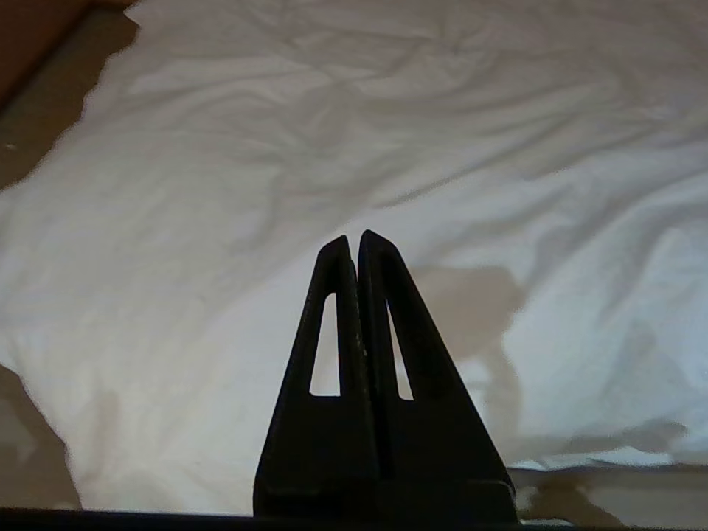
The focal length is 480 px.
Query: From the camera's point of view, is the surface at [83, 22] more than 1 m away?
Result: Yes.
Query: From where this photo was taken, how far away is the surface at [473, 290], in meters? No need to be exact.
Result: 0.43
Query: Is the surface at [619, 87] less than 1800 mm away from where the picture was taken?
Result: Yes.
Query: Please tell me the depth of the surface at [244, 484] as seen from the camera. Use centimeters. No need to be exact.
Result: 44
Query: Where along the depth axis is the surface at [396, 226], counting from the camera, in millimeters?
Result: 446
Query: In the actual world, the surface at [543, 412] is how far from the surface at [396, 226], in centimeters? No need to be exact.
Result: 21
